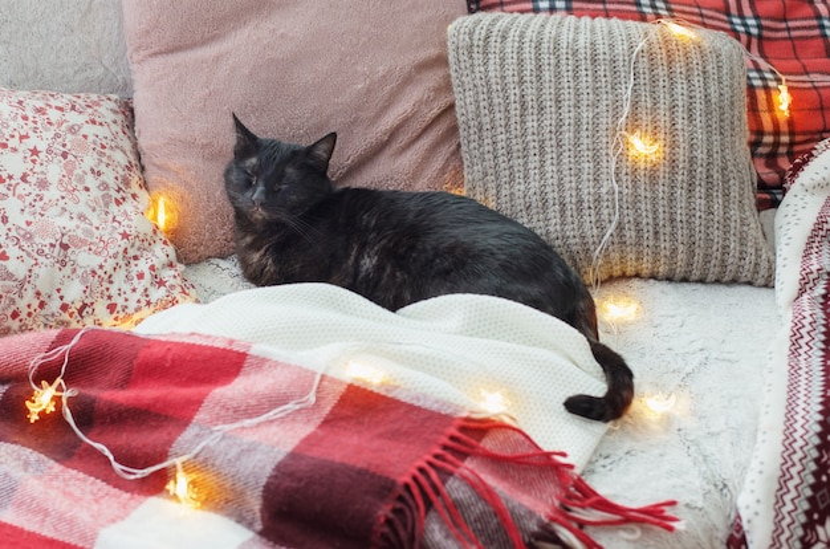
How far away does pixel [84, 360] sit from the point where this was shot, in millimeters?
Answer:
1308 mm, roughly.
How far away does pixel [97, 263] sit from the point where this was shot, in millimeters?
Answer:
1486 mm, roughly.
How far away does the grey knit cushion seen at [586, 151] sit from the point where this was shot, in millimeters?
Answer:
1559 mm, roughly.
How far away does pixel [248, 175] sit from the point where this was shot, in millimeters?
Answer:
1579 mm, roughly.
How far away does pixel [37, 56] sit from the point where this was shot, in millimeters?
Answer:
1600 mm, roughly.
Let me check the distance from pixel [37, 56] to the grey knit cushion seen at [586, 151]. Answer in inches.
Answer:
Somewhere around 27.1 in.
